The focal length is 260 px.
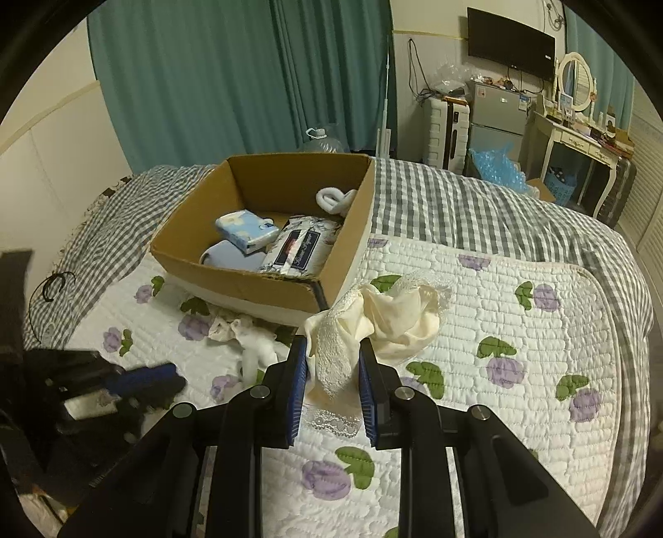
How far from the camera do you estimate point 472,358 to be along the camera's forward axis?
0.752 ft

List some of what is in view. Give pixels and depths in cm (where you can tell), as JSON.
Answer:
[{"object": "cream lace-trimmed cloth", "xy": [397, 314]}, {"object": "wipes pack", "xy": [298, 248], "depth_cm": 27.2}, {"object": "grey checked cover", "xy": [476, 206], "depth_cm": 36.2}, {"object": "fridge", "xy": [495, 111], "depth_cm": 111.4}, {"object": "dressing table", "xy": [580, 132]}]

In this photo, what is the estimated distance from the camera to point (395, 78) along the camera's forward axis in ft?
4.836

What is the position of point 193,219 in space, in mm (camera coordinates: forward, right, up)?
(299, -182, 78)

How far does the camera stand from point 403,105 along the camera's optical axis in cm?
161.3

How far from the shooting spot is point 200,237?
12.60 inches

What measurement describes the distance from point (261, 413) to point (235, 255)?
243mm

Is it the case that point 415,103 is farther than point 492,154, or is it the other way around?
point 415,103

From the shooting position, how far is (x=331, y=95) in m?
1.733

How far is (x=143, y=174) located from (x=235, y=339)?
2.939 ft

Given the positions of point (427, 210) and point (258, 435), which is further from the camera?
point (427, 210)

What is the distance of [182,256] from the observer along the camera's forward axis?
0.958ft

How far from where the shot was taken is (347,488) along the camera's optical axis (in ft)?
0.557

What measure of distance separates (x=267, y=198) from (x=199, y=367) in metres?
0.263

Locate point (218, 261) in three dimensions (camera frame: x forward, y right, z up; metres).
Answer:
(0.272, -0.128, 0.018)

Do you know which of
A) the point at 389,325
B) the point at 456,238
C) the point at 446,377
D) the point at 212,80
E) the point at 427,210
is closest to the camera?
the point at 389,325

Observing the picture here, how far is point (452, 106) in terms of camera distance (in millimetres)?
1189

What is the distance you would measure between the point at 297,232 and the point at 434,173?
0.311 metres
